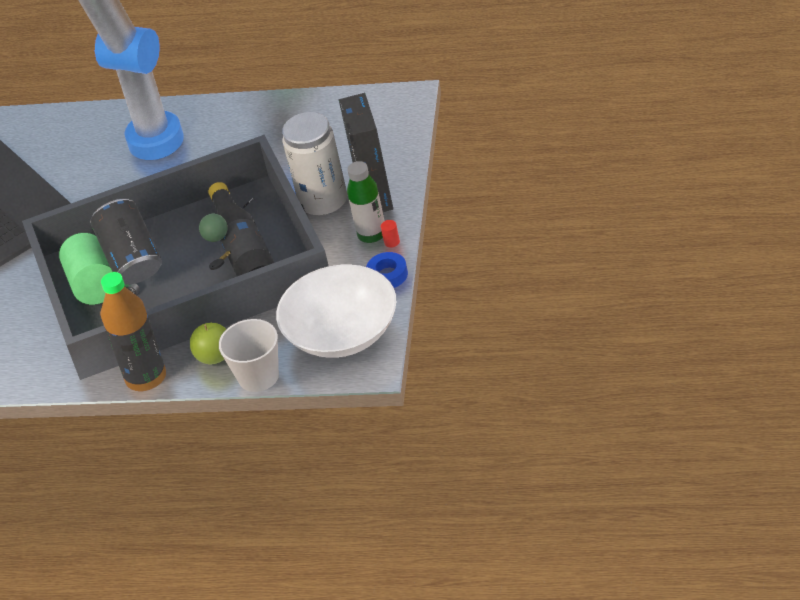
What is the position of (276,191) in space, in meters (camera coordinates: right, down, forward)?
(-0.195, -0.171, 3.224)

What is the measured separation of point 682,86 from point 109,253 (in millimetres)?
1611

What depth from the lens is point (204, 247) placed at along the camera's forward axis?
3.157m

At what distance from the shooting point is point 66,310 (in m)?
3.104

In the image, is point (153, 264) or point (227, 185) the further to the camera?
point (227, 185)

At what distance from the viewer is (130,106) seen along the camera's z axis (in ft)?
10.761

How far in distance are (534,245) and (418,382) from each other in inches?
15.77

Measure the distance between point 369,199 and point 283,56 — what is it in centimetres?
150.8

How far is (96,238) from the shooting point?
311.5 cm

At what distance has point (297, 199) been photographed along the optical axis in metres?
3.094

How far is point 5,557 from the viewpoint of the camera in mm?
3599

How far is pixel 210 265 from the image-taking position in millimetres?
3053

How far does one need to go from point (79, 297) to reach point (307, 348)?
388mm

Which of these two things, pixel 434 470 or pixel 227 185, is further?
pixel 434 470

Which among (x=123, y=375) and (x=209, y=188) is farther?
(x=209, y=188)

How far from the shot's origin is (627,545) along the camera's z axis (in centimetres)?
341.0

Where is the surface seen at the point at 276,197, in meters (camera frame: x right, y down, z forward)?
(-0.194, -0.161, 3.214)

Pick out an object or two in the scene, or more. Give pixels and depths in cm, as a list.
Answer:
- bowl (336, 310): 301.2 cm
- box (365, 143): 305.6 cm
